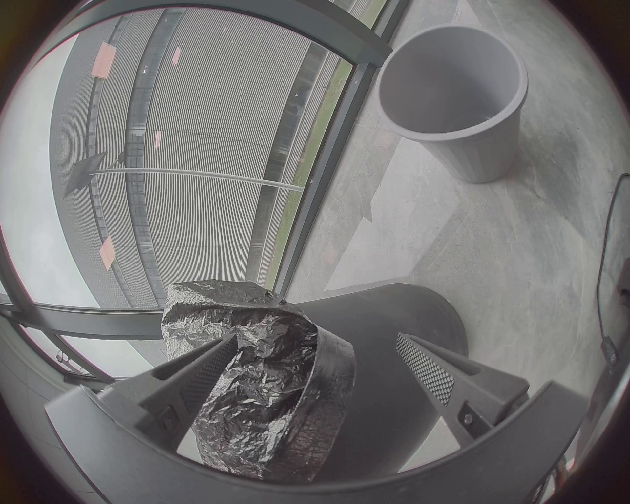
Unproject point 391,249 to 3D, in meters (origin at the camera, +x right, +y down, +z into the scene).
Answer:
(0.220, -0.008, 0.463)

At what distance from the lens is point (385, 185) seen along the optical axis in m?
0.471

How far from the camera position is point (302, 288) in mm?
895

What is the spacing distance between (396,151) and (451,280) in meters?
0.384

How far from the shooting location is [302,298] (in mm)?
896

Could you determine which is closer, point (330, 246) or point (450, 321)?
point (450, 321)

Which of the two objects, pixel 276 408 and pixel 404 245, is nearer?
pixel 276 408

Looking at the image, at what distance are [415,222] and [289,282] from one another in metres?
0.780

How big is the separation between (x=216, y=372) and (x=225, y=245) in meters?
0.849

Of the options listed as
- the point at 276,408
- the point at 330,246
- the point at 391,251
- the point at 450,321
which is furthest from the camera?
the point at 330,246

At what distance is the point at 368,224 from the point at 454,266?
285 millimetres

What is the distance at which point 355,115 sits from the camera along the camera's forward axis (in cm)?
53.6

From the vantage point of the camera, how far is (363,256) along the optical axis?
551 millimetres

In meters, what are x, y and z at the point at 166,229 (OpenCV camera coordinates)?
(-0.650, -0.102, 0.597)

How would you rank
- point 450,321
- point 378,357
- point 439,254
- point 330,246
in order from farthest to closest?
point 330,246
point 439,254
point 450,321
point 378,357

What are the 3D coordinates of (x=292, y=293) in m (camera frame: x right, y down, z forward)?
(-0.136, 0.245, 0.998)

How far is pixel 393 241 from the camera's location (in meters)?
0.456

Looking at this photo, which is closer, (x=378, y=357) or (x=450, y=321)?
(x=378, y=357)

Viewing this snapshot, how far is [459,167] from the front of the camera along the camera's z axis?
221 mm

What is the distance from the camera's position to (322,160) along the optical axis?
651 mm

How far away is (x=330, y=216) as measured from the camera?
690 mm

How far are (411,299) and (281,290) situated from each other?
87.3 centimetres

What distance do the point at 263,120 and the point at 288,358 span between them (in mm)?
761
